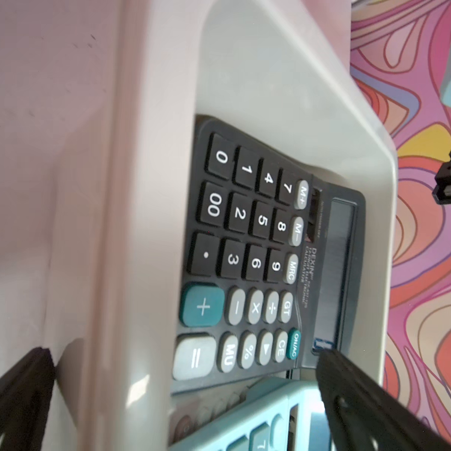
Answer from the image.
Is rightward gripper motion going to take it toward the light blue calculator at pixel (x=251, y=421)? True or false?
True.
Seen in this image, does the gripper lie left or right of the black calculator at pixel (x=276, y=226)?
left
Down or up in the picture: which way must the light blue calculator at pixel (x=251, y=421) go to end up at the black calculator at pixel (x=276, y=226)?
up
